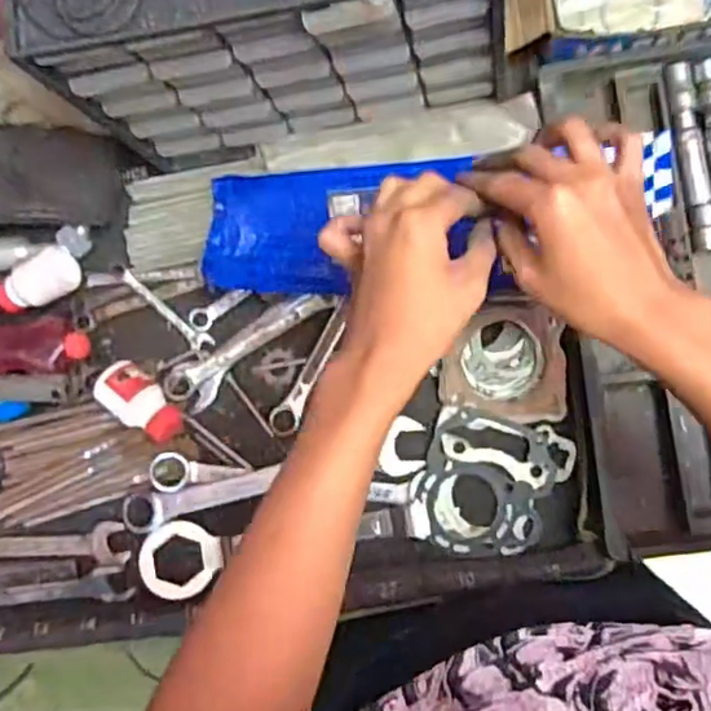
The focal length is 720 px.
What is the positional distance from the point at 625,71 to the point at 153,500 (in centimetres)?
51.5

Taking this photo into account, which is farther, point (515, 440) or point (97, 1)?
point (515, 440)

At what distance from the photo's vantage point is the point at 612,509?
1.728 feet

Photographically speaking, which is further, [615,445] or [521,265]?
[615,445]

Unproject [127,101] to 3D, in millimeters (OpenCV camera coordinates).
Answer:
(-156, -176, 515)

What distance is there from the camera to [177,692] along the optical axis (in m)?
0.350

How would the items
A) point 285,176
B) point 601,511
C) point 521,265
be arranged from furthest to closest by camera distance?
point 285,176, point 601,511, point 521,265

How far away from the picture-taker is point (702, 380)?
371 mm

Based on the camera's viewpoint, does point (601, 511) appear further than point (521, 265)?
Yes

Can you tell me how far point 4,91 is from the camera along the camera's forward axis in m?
0.639

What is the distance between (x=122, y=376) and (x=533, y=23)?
1.381 ft

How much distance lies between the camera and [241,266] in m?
0.604

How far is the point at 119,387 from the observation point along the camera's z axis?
585 millimetres

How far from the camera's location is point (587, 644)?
348mm

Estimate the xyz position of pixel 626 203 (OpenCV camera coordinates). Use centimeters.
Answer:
(15.4, -8.6, 40.1)

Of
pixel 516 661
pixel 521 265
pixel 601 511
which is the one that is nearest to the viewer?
pixel 516 661

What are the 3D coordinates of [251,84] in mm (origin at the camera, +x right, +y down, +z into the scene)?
(-71, -189, 512)

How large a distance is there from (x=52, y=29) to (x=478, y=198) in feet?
0.902

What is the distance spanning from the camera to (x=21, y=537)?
63.3 cm

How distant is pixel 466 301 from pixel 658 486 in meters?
0.258

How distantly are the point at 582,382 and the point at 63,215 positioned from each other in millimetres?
450

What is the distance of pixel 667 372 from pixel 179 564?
0.422 m

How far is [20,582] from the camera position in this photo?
25.01 inches
